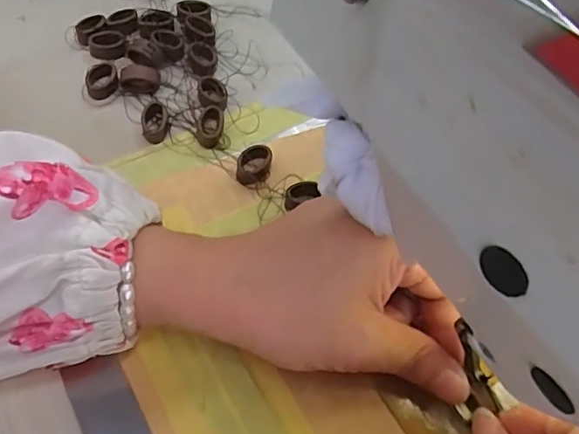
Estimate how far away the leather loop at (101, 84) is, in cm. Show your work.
Edges: (101, 62), (101, 101)
Physical size ~ 2.1 cm
Apparent size = 101 - 62 = 39 px
Focal length ~ 550 px
Distance from the camera = focal length * physical size / apparent size = 550 * 2.1 / 39 = 29.6 cm
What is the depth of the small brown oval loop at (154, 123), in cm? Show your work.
Edges: (155, 100), (155, 144)
Physical size ~ 2.3 cm
Apparent size = 144 - 100 = 44 px
Distance from the camera = focal length * physical size / apparent size = 550 * 2.3 / 44 = 28.8 cm
